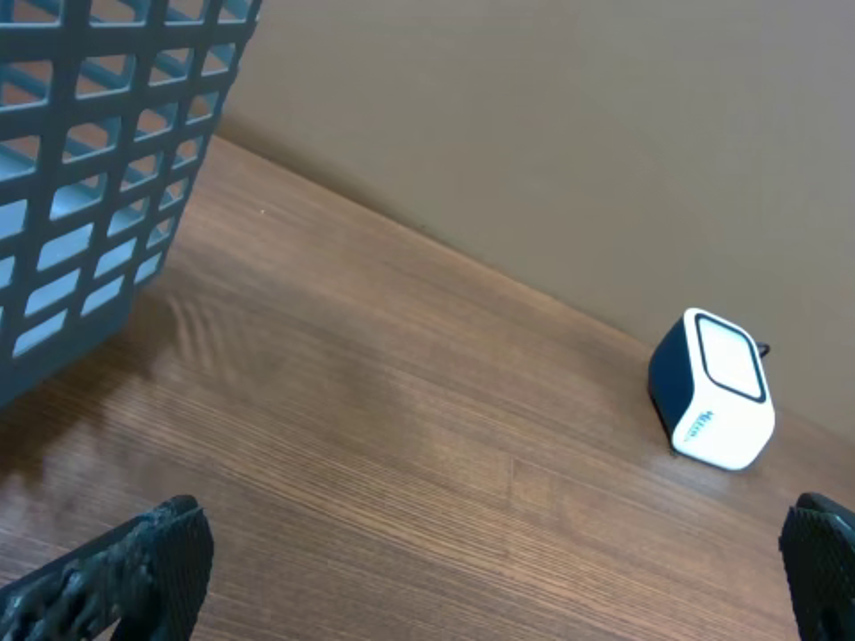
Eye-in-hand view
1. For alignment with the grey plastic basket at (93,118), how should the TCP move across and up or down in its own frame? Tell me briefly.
It's 13.1 centimetres to the left and 5.0 centimetres up.
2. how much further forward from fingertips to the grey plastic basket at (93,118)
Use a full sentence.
Along the tool axis, the grey plastic basket at (93,118) sits beyond the tool tip by 12.4 centimetres.
